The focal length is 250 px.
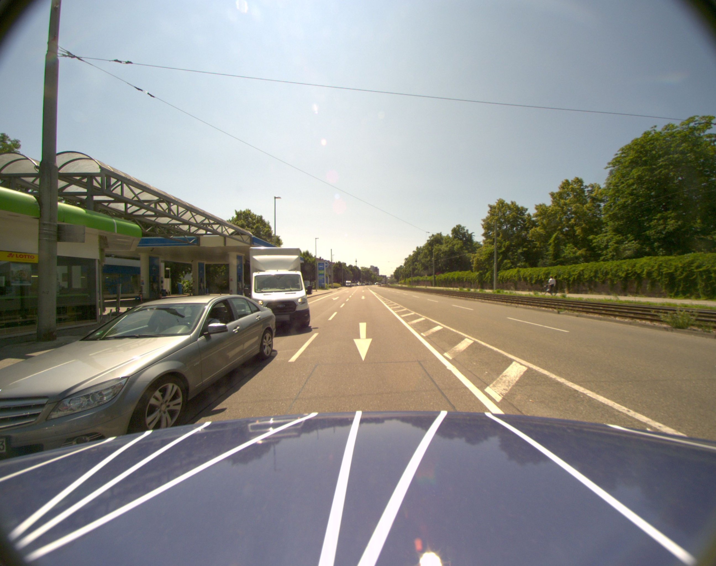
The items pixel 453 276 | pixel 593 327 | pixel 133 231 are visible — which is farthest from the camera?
pixel 453 276

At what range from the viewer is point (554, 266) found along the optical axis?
29787 millimetres

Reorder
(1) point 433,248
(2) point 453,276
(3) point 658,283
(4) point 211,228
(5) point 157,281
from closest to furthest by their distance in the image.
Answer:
(4) point 211,228, (3) point 658,283, (5) point 157,281, (2) point 453,276, (1) point 433,248

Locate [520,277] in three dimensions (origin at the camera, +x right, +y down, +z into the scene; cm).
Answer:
(2123, -113, 3307)

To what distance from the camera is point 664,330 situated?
7.95 meters

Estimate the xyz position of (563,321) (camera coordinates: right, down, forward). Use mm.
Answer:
(8172, 1439, 10042)

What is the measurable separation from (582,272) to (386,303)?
65.1 feet

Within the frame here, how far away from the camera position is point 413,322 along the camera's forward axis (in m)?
10.3

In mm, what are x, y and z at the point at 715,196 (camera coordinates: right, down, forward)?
(25763, -6420, 18190)

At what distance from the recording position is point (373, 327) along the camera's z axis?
9342 mm

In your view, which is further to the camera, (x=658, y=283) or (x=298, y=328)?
(x=658, y=283)

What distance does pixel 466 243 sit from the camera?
2911 inches

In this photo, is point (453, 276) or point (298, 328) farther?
point (453, 276)

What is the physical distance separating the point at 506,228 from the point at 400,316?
3820 centimetres

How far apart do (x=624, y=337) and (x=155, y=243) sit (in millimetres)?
28394

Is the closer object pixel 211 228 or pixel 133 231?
pixel 133 231

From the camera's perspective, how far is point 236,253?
24939 mm

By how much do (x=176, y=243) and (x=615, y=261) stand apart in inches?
1469

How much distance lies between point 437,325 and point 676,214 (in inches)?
953

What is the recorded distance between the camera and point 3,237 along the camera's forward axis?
22.5ft

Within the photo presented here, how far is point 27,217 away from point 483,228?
2033 inches

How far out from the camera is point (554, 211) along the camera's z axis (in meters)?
35.4

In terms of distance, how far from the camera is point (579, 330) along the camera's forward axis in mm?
8372
